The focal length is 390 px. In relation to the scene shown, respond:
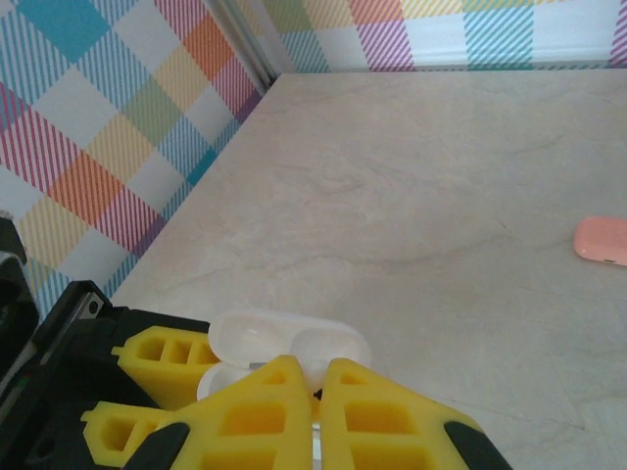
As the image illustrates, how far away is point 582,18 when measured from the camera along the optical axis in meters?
0.462

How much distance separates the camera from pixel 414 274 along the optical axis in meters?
0.430

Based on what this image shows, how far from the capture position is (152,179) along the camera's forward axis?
27.55 inches

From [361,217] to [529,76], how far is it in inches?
11.86

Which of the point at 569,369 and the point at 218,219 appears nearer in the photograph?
the point at 569,369

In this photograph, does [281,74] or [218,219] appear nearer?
[218,219]

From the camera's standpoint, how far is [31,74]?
52.4cm

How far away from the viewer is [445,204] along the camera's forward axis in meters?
0.464

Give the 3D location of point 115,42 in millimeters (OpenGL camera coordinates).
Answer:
(-304, 304, -599)

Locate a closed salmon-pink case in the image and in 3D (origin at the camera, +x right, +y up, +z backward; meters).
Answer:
(602, 240), at (0.270, -0.004, -0.350)

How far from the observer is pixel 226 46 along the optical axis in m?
0.762

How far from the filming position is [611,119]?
43.4 centimetres

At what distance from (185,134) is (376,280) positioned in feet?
1.616

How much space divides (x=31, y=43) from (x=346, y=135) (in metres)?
0.456

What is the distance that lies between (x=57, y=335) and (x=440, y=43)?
61.7 centimetres

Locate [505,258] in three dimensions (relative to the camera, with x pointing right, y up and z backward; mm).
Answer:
(204, -23, -398)

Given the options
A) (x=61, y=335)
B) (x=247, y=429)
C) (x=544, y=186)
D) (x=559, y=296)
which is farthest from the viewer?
(x=544, y=186)

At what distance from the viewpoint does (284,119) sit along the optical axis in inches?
27.70
